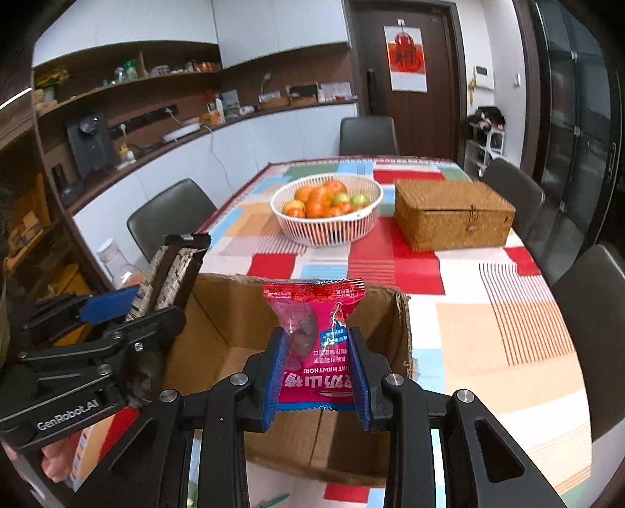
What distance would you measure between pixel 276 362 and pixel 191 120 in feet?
6.013

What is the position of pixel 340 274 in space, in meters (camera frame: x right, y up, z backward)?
(0.042, -0.009, -0.421)

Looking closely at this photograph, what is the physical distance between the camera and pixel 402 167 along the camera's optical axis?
32.51 inches

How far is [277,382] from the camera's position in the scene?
0.085 m

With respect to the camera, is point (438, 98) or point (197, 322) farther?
point (438, 98)

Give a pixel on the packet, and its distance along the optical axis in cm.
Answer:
(316, 313), 12.1 cm

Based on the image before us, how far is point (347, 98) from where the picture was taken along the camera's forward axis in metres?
1.572

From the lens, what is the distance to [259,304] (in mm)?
237

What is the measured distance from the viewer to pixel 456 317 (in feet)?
1.039

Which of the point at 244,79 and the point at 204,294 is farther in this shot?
the point at 244,79

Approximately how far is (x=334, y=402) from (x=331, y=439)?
0.171 metres

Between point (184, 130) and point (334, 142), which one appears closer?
point (184, 130)

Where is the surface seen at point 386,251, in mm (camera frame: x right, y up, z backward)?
(137, 36, -456)

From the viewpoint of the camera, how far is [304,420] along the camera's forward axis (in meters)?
0.239

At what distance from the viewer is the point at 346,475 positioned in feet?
0.603

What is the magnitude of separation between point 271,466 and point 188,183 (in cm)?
97.3

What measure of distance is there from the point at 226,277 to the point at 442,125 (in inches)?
93.40

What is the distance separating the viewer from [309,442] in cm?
21.8
